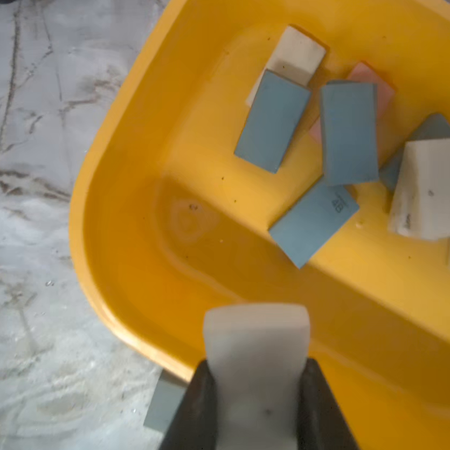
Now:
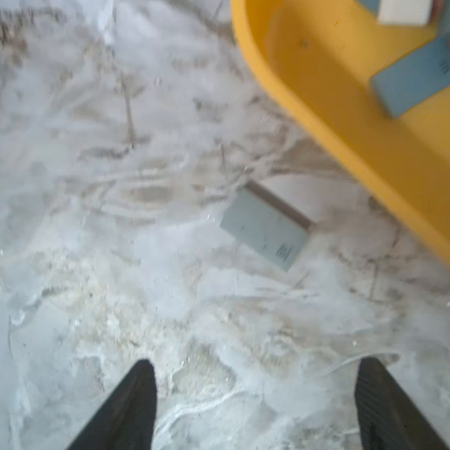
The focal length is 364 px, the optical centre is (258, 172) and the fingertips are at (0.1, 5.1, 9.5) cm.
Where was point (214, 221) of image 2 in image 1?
[139, 413]
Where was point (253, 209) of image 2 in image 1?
[171, 398]
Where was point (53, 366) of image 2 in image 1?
out of view
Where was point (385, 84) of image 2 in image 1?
[284, 235]
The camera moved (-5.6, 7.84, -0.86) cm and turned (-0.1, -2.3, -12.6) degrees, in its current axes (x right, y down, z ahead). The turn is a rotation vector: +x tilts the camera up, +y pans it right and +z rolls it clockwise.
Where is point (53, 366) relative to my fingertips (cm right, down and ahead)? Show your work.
In image 1: out of view, so can't triangulate
Estimated depth ≈ 20.4 cm
Right of the camera ≈ -11.5 cm
Down from the camera ≈ 10.1 cm
From the fingertips = (right, down, depth) − fingertips = (-11.5, 10.1, 20.4) − (0.1, 5.1, 9.5) = (-11.6, 5.0, 10.9) cm
Between the fingers? no
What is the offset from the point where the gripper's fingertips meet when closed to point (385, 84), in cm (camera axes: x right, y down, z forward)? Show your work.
In image 1: (284, 235)
Lens distortion: small
Corrected for the turn = (284, 235) rotated by (0.1, 2.3, 12.6) degrees = (284, 240)
Shift in y = 240 − 84 = 156 px
Pixels from centre = 240 − 172 = 68 px
Depth = (focal length × move down − pixels from centre × move ahead) / shift = (364 × 7.84 − 68 × (-0.86)) / 156 = (2853.76 − (-58.48)) / 156 = 2912.24 / 156 = 18.7 cm
Right of the camera ≈ 6.5 cm
Down from the camera ≈ -4.2 cm
From the fingertips = (right, down, depth) − fingertips = (6.5, -4.2, 18.7) − (0.1, 5.1, 9.5) = (6.4, -9.3, 9.2) cm
Between the fingers? no
